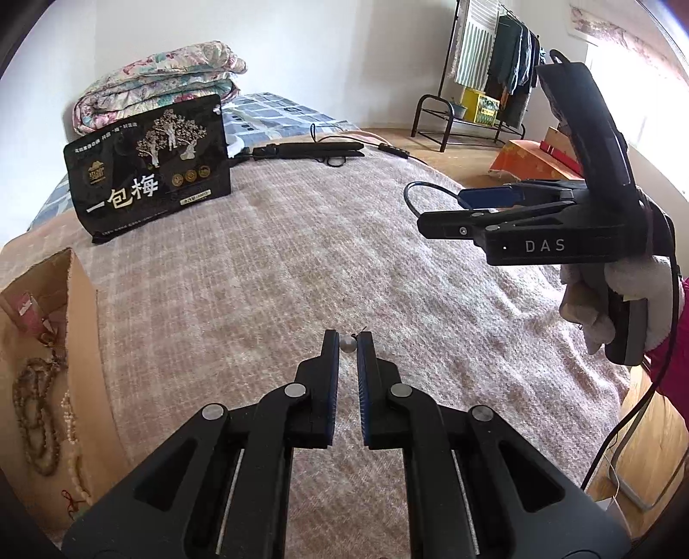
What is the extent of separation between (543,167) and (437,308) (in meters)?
1.537

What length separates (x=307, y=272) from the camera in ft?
0.837

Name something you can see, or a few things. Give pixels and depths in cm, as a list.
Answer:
- small pearl earring [347,344]: 20.1 cm

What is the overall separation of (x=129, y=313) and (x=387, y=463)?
255mm

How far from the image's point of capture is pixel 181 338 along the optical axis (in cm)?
18.5

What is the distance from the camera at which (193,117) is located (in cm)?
26.1

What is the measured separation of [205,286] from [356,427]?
0.598ft

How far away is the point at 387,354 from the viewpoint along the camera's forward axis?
0.204 m

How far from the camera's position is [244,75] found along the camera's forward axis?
1127 mm

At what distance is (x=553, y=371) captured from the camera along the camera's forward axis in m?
0.197

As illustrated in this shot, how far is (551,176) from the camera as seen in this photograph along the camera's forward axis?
1.122 metres

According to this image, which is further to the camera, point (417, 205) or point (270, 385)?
point (417, 205)

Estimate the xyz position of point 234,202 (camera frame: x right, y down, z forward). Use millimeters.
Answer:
(-152, -94, 333)

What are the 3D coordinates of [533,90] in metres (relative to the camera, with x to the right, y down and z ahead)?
(2.011, -1.936, 1.800)

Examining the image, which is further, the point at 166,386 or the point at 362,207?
the point at 362,207

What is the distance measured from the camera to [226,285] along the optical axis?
23.2 cm

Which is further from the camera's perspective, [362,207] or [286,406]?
[362,207]

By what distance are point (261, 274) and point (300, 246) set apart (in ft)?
0.183
